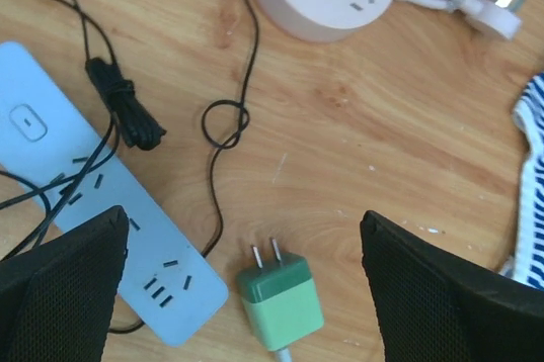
A hand reaching in from which edge of the photo is more likely to knock the white power strip at 3,96, left or right?
left
Taking the gripper as zero, is the white power strip at 3,96's sideways error toward the camera's right or left?
left
